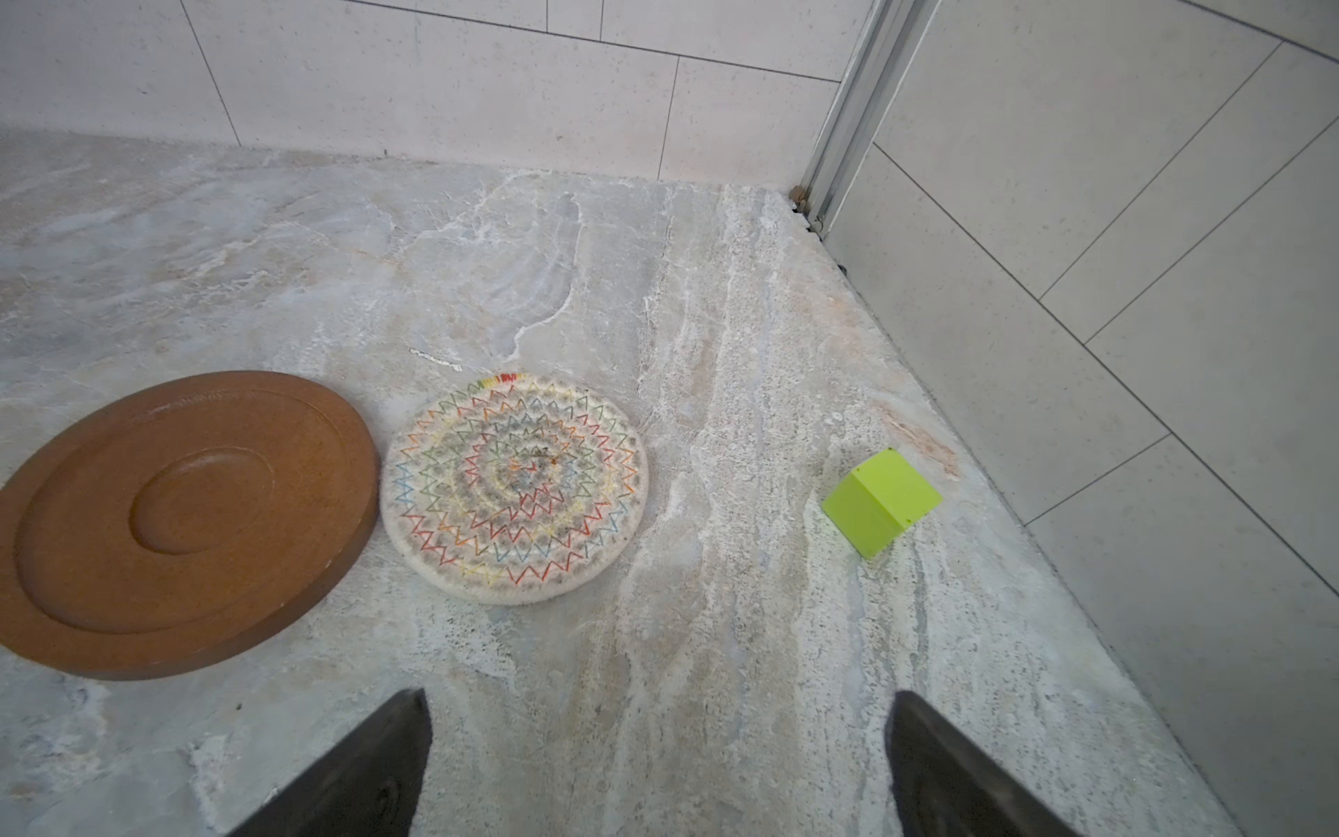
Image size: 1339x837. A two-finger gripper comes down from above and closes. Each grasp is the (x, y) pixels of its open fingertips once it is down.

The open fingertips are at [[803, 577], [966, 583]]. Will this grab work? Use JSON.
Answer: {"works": false, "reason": "slips"}

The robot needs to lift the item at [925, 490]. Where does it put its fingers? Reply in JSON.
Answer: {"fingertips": [[822, 455], [923, 578]]}

